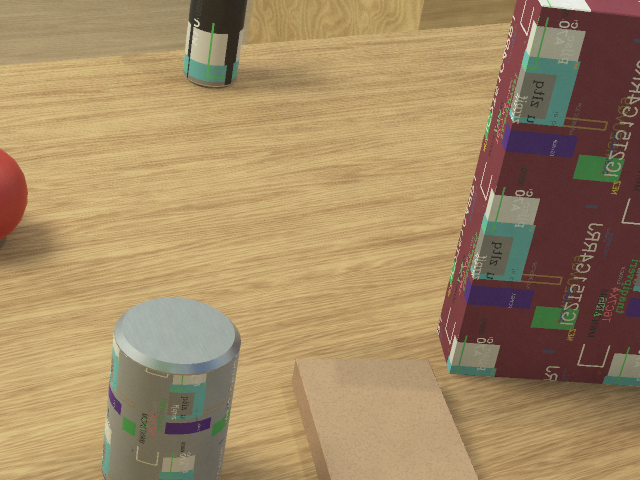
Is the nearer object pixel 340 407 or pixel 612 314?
pixel 340 407

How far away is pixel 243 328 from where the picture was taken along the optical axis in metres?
1.011

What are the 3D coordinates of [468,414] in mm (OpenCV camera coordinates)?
(103, 121, 964)

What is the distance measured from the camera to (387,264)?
111.7cm

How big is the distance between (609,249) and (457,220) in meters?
0.254

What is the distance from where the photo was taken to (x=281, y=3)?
8.030 feet

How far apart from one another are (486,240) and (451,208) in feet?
0.889

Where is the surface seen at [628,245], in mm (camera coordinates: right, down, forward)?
(212, 4, 956)

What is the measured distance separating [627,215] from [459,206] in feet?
0.946

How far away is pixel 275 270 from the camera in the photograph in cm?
108.4

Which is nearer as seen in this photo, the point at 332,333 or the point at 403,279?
the point at 332,333

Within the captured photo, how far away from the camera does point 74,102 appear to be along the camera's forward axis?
1274 mm

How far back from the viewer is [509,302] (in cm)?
97.2

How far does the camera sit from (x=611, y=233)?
0.950 metres

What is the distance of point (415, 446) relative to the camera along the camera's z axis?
0.890 meters

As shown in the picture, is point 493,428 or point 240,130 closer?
point 493,428

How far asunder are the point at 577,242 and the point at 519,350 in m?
0.096
